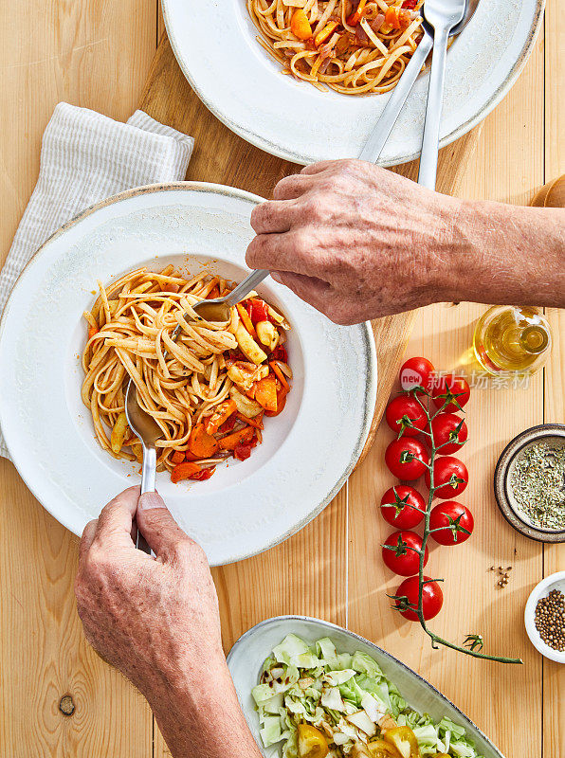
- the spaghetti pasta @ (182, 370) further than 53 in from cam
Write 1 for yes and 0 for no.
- 0
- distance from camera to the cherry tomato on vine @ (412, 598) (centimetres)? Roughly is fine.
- Roughly 73 cm from the viewpoint.
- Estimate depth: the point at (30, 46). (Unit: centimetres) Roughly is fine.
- About 73 cm from the camera.
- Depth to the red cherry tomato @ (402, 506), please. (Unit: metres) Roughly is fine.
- 0.70 m.
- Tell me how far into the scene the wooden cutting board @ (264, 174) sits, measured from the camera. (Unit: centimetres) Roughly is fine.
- Estimated at 71 cm.
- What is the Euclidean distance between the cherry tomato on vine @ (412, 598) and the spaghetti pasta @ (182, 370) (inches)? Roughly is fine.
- My estimate is 10 in.
